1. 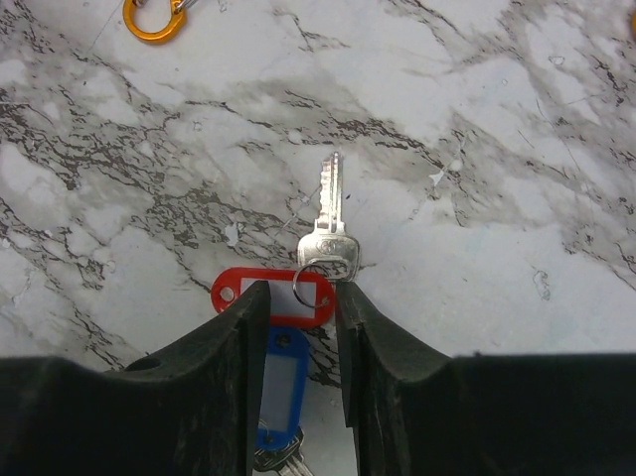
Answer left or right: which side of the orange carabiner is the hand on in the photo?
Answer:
right
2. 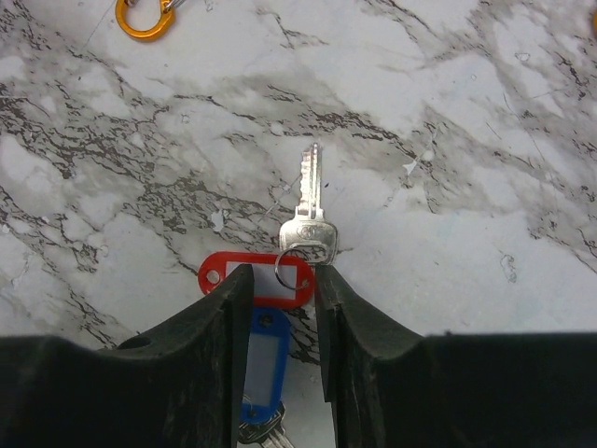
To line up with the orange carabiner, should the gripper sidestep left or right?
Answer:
left
